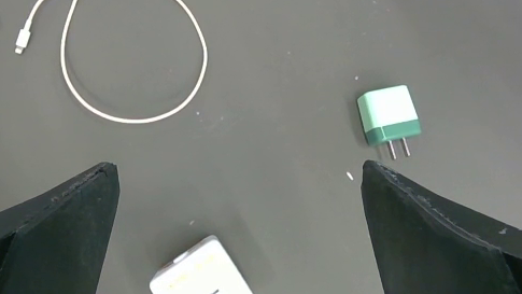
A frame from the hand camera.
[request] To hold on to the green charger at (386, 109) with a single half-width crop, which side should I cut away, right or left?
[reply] Left.
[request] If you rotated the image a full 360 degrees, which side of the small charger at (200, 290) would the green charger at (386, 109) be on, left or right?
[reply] Right.
